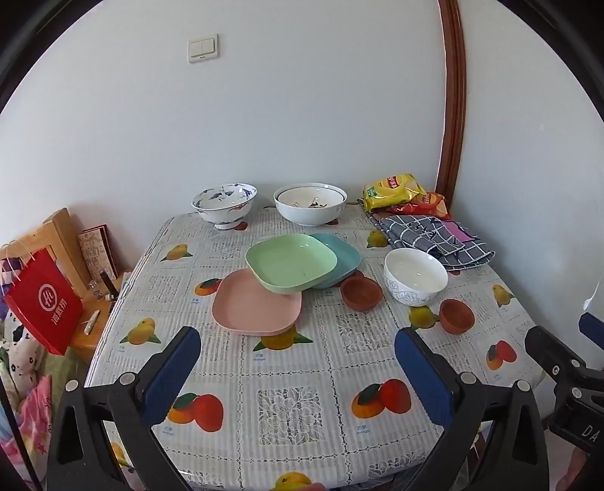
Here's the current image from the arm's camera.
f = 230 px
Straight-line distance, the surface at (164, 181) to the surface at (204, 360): 24 in.
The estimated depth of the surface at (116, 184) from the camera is 23 in.
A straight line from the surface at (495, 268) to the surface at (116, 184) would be 51 in long.
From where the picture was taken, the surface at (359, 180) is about 28 in away.
